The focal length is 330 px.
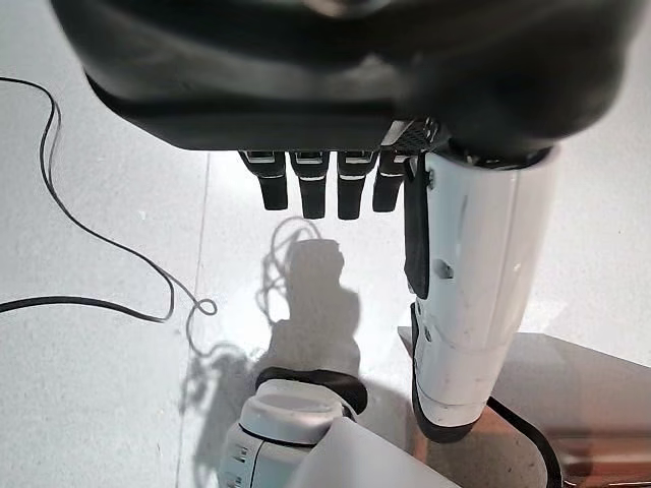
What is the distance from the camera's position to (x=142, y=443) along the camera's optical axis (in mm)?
525

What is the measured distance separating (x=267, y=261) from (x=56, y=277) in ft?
1.163

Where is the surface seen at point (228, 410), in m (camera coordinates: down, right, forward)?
(0.280, -0.174, 0.542)

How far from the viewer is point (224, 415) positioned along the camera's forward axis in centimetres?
54.0

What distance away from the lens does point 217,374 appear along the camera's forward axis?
0.551m

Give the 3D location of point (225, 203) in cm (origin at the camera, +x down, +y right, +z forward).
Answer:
(-6.5, -19.9, 60.4)

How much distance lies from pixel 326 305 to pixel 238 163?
310 millimetres

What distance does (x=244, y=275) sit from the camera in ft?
1.917

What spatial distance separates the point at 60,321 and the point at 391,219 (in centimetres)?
59.5

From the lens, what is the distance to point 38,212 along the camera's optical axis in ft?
1.898

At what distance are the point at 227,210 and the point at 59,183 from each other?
0.300 m

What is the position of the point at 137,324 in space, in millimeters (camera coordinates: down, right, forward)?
(144, -331, 558)

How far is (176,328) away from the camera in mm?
561

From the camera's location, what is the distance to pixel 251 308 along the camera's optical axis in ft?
1.886

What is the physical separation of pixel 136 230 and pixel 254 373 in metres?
0.325

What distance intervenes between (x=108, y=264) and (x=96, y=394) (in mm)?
211

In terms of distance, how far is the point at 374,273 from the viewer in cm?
60.1

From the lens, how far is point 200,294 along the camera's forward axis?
573 mm
